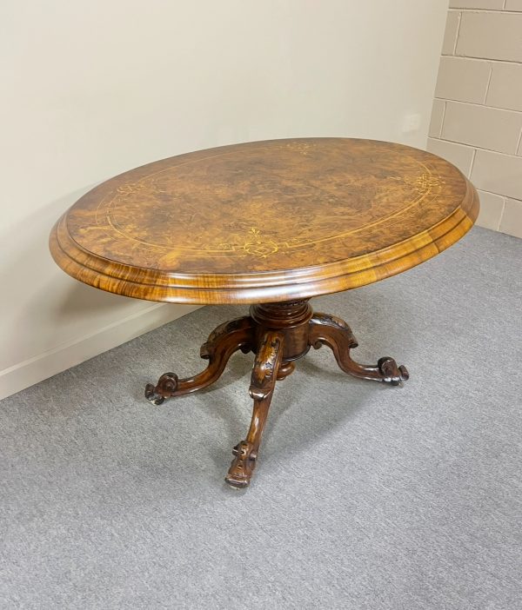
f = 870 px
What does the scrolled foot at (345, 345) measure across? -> 9 cm
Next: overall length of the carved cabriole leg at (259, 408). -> 44 cm
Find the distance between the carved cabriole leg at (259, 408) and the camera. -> 242 cm
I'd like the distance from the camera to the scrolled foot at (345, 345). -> 264 cm
